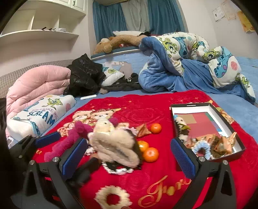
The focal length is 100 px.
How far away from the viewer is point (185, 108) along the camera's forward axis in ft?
1.296

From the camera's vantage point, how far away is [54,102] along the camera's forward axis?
1.946 feet

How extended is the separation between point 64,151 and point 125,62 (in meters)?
1.282

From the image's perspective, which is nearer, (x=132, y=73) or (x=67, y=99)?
(x=67, y=99)

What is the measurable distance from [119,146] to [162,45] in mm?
801

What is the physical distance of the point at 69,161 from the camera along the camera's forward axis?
6.6 cm

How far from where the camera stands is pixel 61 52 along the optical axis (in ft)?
3.766

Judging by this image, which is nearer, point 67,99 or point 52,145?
point 52,145

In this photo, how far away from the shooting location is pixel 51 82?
0.794 meters

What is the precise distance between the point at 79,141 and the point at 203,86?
91.4 centimetres

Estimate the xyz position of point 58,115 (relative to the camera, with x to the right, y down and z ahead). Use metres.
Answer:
(-0.470, 0.047, 0.546)

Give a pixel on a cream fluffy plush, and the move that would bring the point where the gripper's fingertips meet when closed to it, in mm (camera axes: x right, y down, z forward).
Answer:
(113,145), offset (-35, 43, 78)

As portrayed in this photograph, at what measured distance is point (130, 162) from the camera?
0.194m

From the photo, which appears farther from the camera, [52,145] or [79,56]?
[79,56]

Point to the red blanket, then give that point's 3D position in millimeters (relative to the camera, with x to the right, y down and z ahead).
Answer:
[161,184], at (68, 158, 154)

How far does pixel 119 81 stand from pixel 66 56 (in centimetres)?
108.6

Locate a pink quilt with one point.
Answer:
(35, 85)

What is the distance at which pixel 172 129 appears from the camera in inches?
12.69

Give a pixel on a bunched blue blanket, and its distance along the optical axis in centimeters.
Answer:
(169, 72), 78.7 centimeters

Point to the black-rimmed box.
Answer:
[199, 124]

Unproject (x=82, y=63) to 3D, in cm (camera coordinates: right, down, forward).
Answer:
(-58.2, -58.7, 106.9)

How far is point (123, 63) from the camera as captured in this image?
126.1 cm

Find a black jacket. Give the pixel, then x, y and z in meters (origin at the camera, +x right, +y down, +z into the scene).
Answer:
(85, 75), at (-0.459, -0.353, 0.938)
